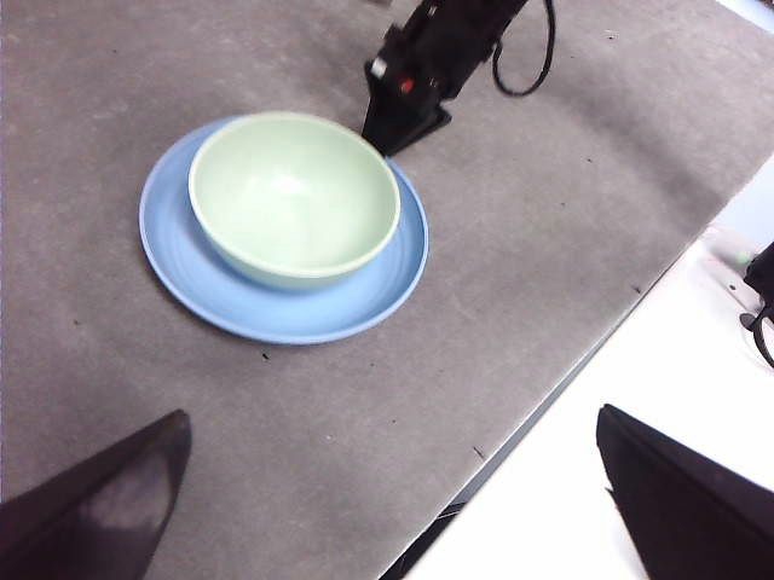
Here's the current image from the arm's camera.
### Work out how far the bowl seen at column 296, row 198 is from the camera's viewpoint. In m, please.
It's 0.44 m away.

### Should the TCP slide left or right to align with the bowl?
Left, judging by the image.

